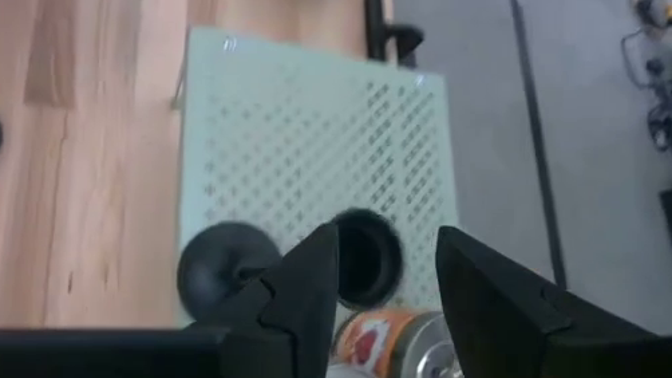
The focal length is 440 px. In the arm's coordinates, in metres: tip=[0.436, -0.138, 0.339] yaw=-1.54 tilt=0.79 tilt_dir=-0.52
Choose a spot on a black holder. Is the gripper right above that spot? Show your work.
Black holder: pixel (229, 266)
Spot straight below the gripper: (224, 276)
Gap right in the picture ≈ 0.002 m
Gap up in the picture ≈ 0.006 m
Picture right, in the arm's axes = (cos(yaw), sin(yaw)) = (cos(-1.54), sin(-1.54)) = (0.031, -1.000)
Picture up, in the arm's axes = (-sin(yaw), cos(yaw)) = (1.000, 0.031)
Move = gap right × picture right + gap up × picture up = 0.002 × (0.031, -1.000) + 0.006 × (1.000, 0.031) = (0.006, -0.002) m
New position = tip + move = (0.436, -0.138) + (0.006, -0.002) = (0.442, -0.140) m
Distance to move = √(0.006² + (-0.002)²) = 0.006 m
Lined up (within 0.02 m)? 0.006 < 0.02, so yes
